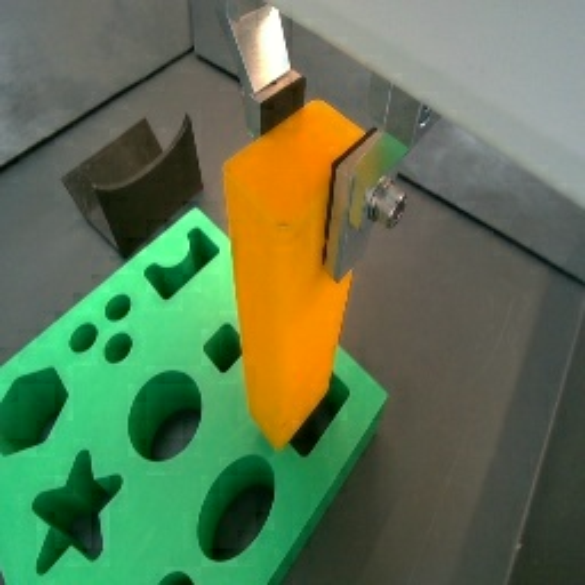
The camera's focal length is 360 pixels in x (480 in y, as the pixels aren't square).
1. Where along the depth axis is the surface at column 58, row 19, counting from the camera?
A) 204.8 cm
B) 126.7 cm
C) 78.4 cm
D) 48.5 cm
D
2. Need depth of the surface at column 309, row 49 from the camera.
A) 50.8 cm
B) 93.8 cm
A
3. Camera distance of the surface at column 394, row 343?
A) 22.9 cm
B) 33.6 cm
B
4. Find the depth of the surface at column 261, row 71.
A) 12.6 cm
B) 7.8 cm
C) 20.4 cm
A
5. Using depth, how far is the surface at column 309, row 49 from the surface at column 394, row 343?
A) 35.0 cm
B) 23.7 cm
A
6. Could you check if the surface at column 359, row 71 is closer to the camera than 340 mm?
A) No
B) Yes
A
